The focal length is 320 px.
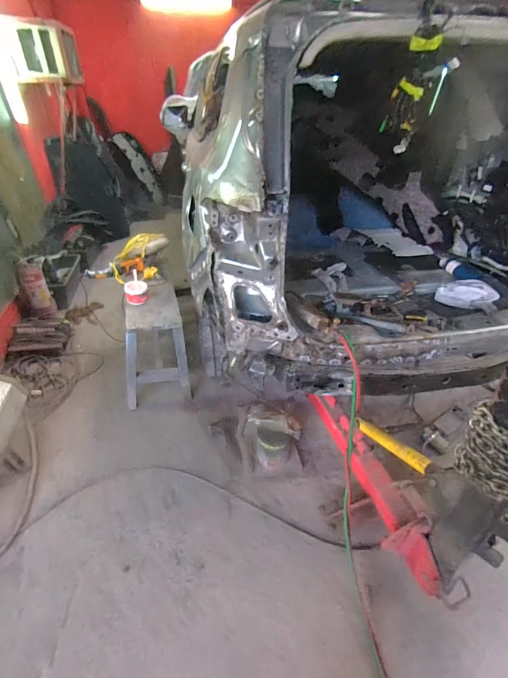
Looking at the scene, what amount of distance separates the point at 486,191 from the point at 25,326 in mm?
2757

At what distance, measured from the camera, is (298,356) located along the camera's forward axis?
1.150 m

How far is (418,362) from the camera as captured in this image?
1139 mm

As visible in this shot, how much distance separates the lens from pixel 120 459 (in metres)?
1.586

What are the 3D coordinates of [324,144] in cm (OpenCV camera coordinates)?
(43.3, -118.7, 198.6)

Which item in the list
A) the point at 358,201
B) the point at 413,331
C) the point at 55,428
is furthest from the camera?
the point at 358,201

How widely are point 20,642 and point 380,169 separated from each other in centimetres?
273.6

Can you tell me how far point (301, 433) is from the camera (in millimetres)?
1597

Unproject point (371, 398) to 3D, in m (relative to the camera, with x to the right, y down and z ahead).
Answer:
(0.722, 0.366, 1.993)

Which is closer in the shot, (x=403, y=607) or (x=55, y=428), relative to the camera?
(x=403, y=607)

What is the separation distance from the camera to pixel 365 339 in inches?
44.37

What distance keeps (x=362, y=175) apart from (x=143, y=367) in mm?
1701

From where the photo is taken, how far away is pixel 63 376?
6.360ft

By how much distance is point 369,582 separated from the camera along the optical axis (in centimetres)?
128.1

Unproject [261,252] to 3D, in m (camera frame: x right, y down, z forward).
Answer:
(0.022, -0.278, 1.041)

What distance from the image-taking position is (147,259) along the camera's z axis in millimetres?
1755

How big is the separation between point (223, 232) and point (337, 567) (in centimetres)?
131.0

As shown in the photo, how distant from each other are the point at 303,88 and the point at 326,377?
78.38 inches

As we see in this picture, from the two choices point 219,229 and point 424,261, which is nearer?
point 219,229

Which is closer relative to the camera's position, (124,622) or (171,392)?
(124,622)

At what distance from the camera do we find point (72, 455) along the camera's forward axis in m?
1.592

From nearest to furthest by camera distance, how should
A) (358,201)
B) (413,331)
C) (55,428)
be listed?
(413,331)
(55,428)
(358,201)

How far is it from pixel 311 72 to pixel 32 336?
2.589m
